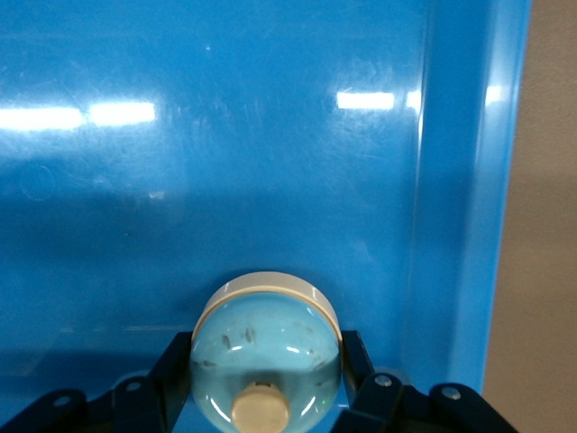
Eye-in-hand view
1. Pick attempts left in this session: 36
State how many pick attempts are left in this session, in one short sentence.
There are 36 pick attempts left in this session.
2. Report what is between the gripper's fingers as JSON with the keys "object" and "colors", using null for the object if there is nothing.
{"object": "rounded, bell-like item with a rim and a knob", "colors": ["light blue", "cream"]}
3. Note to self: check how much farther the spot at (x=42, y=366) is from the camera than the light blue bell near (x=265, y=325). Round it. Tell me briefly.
5 centimetres farther.
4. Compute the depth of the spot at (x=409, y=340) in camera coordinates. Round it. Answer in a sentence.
I'd estimate 16 centimetres.
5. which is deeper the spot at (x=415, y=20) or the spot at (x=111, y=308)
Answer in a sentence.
The spot at (x=111, y=308) is further.
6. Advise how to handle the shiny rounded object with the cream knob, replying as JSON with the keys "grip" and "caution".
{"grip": "hold it steadily by opposite sides", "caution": "use gentle force, since the smooth curved surface may slip"}
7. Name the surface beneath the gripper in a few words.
A shiny blue plastic tray
